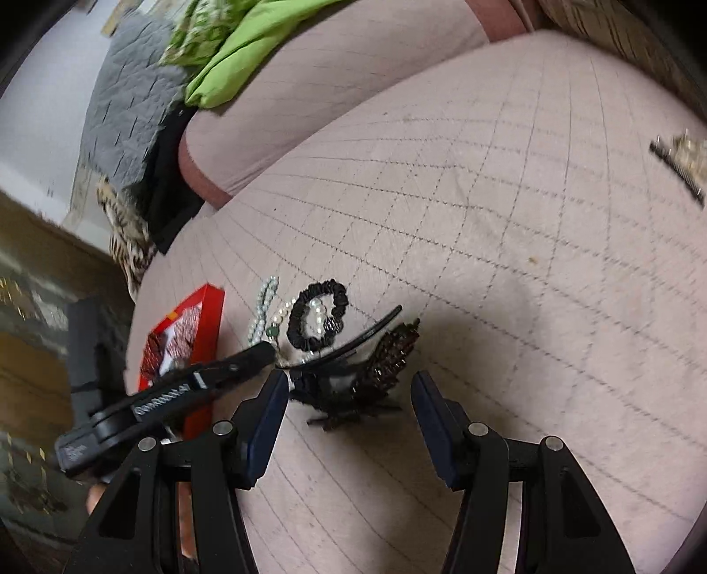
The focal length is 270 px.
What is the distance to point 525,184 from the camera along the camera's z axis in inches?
5.64

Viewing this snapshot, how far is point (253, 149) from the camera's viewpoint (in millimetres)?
449

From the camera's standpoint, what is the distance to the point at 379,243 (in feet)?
0.676

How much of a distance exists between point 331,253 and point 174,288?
459mm

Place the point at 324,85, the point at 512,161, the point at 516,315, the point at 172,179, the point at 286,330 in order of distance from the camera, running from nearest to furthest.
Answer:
1. the point at 516,315
2. the point at 512,161
3. the point at 286,330
4. the point at 324,85
5. the point at 172,179

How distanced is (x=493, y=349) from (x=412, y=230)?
0.104m

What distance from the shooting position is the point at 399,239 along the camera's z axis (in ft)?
0.641

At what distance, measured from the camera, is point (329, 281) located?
0.703ft

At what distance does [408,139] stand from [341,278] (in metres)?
0.162

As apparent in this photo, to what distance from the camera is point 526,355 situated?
114 mm

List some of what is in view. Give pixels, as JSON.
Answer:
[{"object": "dark hair clip", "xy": [375, 367]}]

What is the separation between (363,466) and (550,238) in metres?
0.176

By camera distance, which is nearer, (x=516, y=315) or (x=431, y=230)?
(x=516, y=315)

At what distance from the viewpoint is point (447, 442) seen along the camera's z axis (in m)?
0.071

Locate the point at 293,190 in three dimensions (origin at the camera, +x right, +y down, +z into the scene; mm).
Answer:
(-73, -149, 329)

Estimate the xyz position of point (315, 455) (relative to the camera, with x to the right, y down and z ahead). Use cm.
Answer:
(-2.3, 10.4, 16.5)

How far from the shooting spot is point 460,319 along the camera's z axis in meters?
0.146

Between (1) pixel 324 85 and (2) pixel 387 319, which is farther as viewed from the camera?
(1) pixel 324 85
